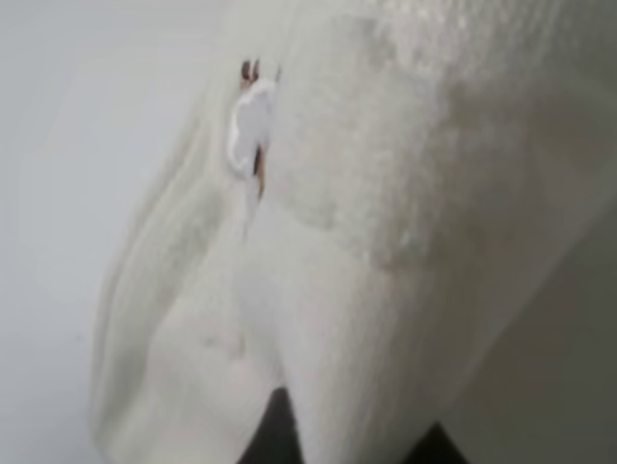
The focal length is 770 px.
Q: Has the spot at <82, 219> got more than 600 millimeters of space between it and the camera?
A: No.
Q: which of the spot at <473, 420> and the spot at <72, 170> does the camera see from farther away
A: The spot at <72, 170>.
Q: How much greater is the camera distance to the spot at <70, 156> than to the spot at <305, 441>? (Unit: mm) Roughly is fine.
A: 209 millimeters.
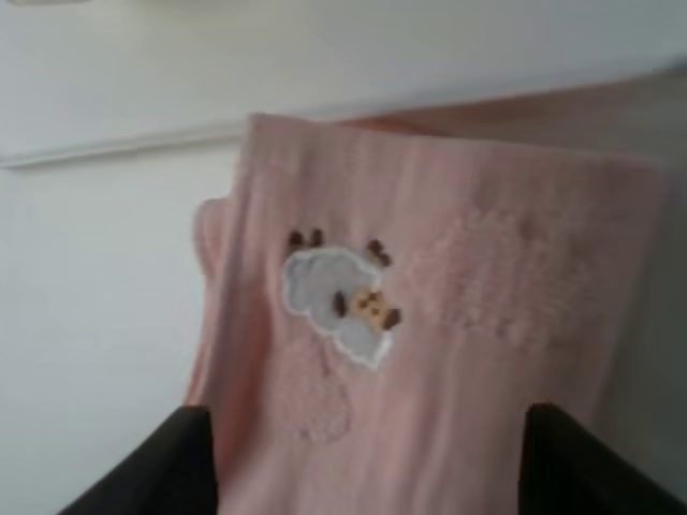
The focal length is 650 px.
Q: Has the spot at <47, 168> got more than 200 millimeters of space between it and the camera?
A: Yes.
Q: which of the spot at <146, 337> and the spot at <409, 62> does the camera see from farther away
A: The spot at <146, 337>.
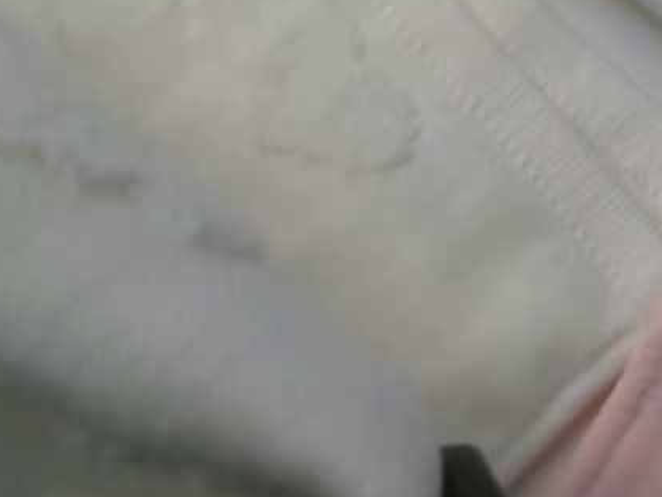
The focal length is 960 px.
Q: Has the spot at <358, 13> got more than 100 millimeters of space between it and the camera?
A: Yes.
